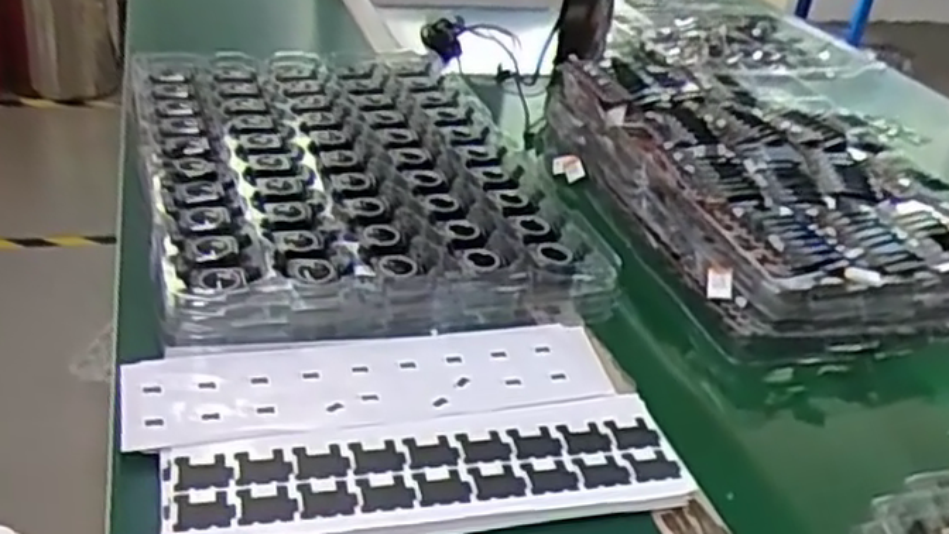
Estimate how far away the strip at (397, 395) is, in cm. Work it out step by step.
Edges: (120, 408), (598, 355)
Real size ≈ 31.8 cm
Size in the image = √((598 - 120)² + (408 - 355)²) = 481 px
Focal length ≈ 950 px
Depth = focal length · real size / size in the image = 950 · 31.8 / 481 = 62.8 cm
